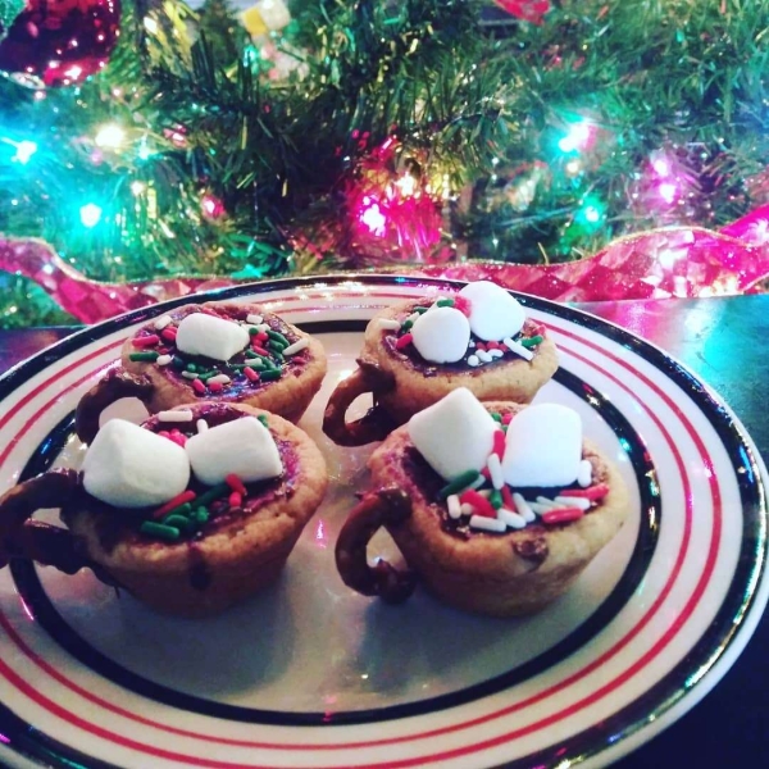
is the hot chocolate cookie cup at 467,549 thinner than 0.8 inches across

No.

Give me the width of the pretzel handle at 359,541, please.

Approx. 0.6 inches.

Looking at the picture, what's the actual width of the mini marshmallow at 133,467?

Approx. 0.6 inches.

